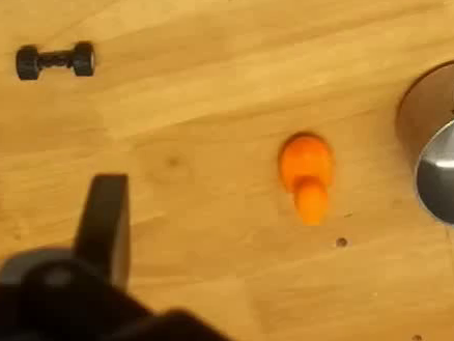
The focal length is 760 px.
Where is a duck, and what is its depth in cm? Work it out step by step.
Pixel: (305, 169)
Endpoints: (305, 132), (305, 223)
Size in pixels = 223 - 132 = 91 px
Real size ~ 6.4 cm
Depth = focal length * real size / size in pixels = 760 * 6.4 / 91 = 53.5 cm
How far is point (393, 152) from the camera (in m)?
0.55
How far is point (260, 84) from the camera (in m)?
0.52
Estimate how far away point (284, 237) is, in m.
0.59
